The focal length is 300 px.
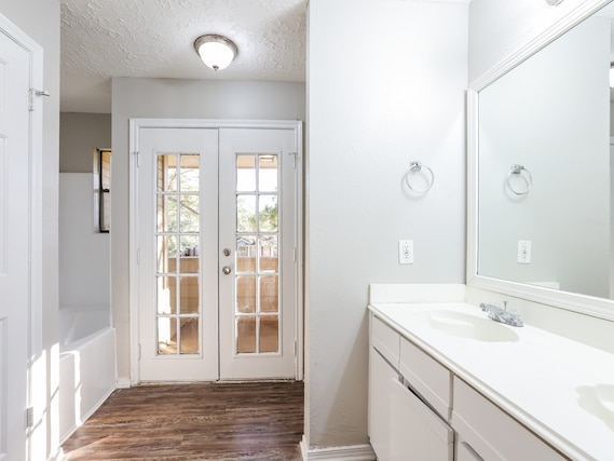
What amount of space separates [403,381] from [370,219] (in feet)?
2.56

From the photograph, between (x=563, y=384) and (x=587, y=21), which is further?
(x=587, y=21)

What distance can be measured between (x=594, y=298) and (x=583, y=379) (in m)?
0.38

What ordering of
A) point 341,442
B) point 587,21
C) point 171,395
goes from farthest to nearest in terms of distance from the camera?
point 171,395
point 341,442
point 587,21

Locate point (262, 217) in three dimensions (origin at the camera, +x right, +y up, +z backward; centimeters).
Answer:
(-38, 11, -246)

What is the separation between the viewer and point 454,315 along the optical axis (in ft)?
4.82

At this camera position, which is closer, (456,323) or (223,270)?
(456,323)

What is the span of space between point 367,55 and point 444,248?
3.70 feet

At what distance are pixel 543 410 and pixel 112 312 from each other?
2649mm

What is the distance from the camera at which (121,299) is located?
7.57ft

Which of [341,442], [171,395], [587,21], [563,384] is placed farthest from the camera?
[171,395]

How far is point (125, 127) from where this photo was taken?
90.9 inches

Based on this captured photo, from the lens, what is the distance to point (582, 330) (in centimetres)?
109

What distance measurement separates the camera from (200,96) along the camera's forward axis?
241 centimetres

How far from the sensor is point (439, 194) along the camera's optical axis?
167 cm

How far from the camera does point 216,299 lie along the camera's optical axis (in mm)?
2398

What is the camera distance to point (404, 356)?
3.93 ft

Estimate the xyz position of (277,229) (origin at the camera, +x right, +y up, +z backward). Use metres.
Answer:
(-0.25, 0.01, -2.47)

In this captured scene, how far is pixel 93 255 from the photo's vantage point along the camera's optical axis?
2.81 metres

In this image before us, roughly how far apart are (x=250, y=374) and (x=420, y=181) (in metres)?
1.97

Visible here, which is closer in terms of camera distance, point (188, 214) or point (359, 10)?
point (359, 10)

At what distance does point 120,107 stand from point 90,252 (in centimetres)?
145

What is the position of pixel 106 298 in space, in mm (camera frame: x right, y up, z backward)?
(-1994, -673, -2834)
